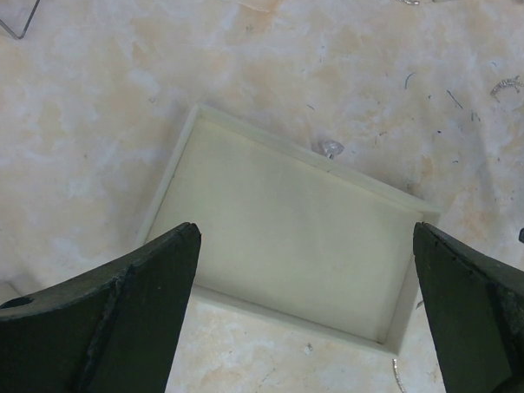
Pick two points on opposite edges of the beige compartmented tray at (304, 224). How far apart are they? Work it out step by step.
Physical size: about 13.7 cm
Edge pixels: (258, 316), (326, 158)
Size in pixels = sqrt((326 - 258)^2 + (316 - 158)^2) = 172 px
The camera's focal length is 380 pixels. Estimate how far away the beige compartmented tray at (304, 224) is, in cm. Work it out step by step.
Depth = focal length * physical size / size in pixels = 380 * 13.7 / 172 = 30.3 cm
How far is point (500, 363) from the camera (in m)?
0.08
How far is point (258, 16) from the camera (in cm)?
31.8
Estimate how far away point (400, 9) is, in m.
0.36
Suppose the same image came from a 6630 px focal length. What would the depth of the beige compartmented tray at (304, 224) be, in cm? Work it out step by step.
Depth = focal length * physical size / size in pixels = 6630 * 13.7 / 172 = 528.1 cm
